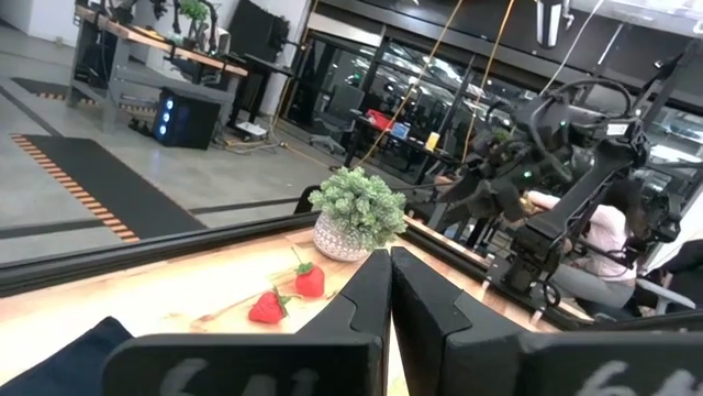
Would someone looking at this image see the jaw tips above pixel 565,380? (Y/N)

Y.

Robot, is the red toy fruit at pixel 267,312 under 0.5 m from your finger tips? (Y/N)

Y.

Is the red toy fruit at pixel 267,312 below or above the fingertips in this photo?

Below.

